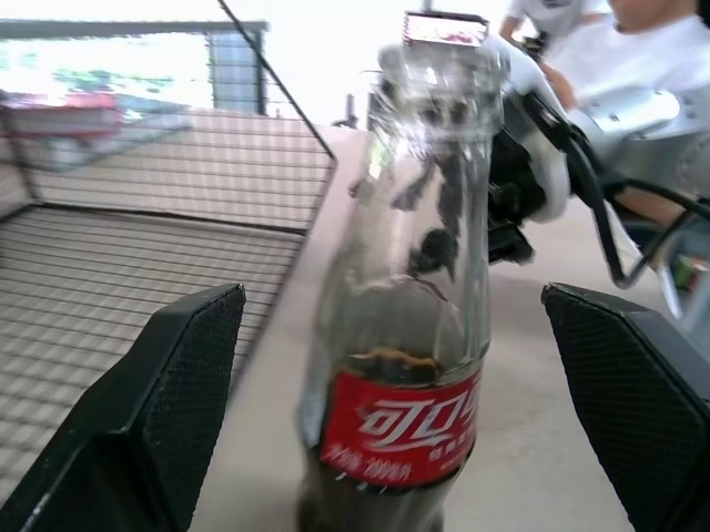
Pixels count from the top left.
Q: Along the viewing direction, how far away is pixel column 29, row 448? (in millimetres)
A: I'd estimate 193mm.
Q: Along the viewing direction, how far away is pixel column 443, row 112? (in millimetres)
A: I'd estimate 105mm.
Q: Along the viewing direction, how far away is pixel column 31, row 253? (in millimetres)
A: I'd estimate 335mm.
